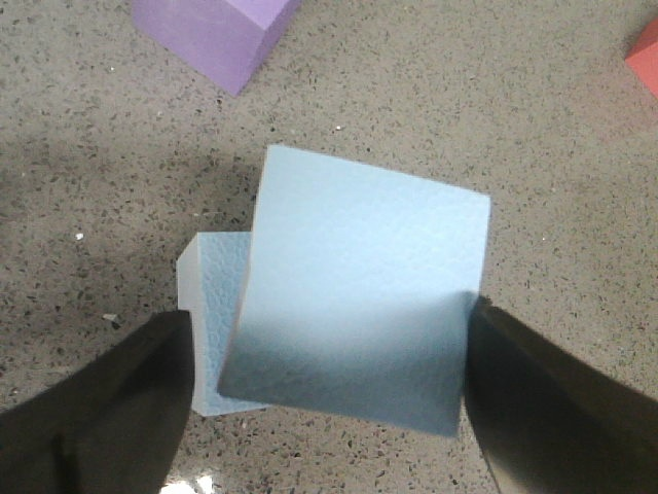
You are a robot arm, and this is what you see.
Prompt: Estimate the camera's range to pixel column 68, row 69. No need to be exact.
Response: 23 centimetres

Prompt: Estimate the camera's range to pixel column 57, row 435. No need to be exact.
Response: 6 centimetres

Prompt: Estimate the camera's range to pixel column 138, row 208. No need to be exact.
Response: 22 centimetres

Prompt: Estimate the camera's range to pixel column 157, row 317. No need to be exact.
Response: 10 centimetres

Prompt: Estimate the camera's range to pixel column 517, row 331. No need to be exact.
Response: 9 centimetres

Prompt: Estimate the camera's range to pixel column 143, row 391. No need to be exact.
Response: 9 centimetres

